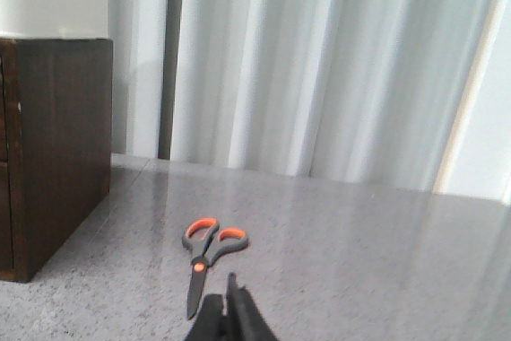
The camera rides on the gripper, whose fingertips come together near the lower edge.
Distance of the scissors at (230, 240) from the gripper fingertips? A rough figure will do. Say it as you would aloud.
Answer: forty-two centimetres
